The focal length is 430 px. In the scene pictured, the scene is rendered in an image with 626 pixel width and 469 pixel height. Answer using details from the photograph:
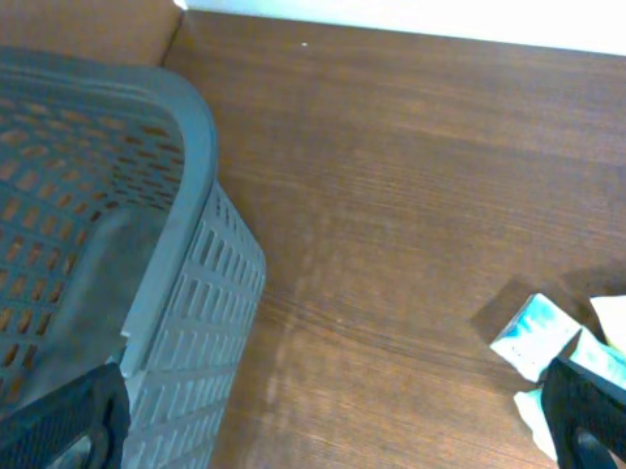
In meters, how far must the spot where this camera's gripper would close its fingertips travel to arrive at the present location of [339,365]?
0.389

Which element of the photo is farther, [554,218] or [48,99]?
[554,218]

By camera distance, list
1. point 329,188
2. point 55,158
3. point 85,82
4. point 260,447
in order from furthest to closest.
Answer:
point 329,188 → point 260,447 → point 55,158 → point 85,82

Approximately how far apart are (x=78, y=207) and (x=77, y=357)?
0.167 metres

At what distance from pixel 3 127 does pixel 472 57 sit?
523 millimetres

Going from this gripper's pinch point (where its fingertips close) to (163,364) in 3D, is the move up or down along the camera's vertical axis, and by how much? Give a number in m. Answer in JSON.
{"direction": "down", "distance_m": 0.047}

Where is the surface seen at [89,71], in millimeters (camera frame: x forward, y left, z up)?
(260, 133, 98)

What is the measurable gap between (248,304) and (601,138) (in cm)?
45.0

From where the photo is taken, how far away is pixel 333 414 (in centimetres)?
45.4

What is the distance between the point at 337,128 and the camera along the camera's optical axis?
0.555 m

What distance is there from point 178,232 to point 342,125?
1.235ft

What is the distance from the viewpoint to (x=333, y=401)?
0.458 metres

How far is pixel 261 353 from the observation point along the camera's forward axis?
0.490m

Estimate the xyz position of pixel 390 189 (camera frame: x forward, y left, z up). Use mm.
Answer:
(515, -96, 55)

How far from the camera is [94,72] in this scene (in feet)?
0.847

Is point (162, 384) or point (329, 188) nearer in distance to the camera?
point (162, 384)

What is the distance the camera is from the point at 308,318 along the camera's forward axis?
49.0 cm

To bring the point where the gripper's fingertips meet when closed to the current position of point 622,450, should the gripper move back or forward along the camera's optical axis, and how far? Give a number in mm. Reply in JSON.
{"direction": "back", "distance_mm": 31}

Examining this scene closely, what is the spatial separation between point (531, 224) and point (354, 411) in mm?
287

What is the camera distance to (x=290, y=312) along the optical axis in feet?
1.631

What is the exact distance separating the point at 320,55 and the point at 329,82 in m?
0.049

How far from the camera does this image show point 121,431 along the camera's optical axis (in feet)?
0.321

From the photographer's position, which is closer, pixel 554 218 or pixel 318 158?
pixel 554 218

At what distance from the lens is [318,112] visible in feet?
1.865

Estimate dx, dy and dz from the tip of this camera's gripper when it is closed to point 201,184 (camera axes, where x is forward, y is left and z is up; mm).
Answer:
(133, 63, 60)

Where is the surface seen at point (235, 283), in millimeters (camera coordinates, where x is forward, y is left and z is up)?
(379, 68, -43)

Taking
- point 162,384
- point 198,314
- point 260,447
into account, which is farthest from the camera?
point 260,447
